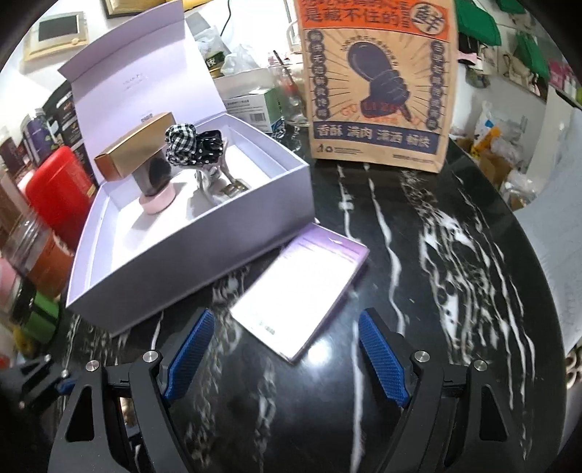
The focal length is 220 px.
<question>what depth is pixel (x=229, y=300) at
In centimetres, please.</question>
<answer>About 15.9 cm</answer>
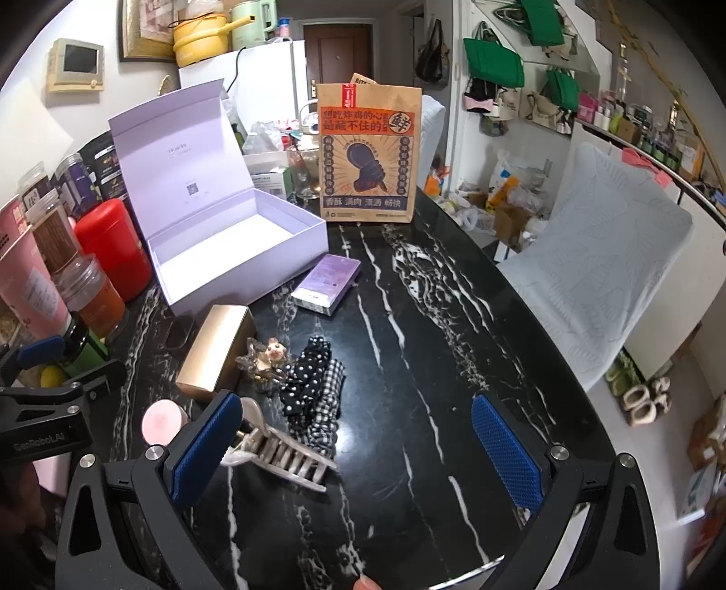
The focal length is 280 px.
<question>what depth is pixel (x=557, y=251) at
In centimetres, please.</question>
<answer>About 66.4 cm</answer>
